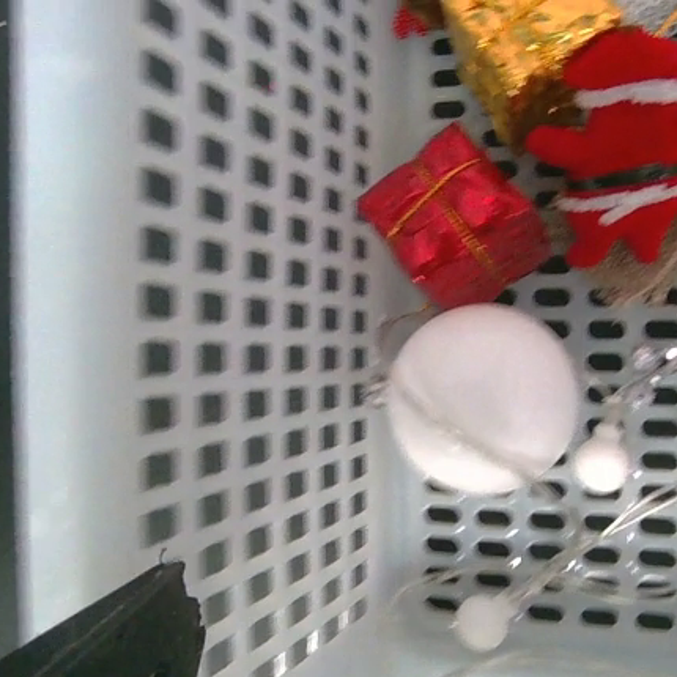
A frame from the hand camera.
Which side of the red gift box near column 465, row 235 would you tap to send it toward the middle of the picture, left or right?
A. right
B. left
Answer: A. right
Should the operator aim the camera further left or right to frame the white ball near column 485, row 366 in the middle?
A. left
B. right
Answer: B. right
